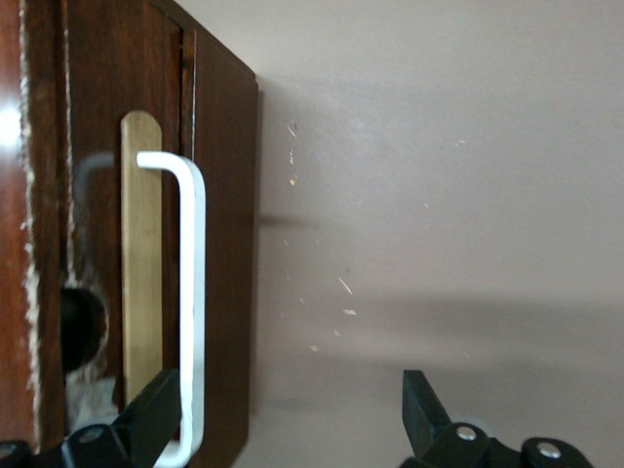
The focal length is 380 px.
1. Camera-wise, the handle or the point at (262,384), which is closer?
the handle
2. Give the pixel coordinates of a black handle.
black handle not visible
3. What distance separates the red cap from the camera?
not in the image
